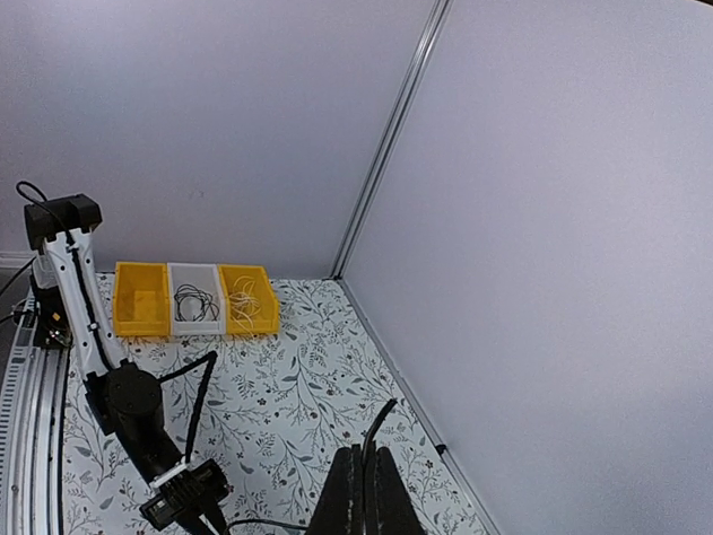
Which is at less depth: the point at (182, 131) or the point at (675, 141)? the point at (675, 141)
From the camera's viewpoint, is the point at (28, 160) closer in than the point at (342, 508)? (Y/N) N
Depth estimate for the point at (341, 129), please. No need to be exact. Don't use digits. ninety-two centimetres
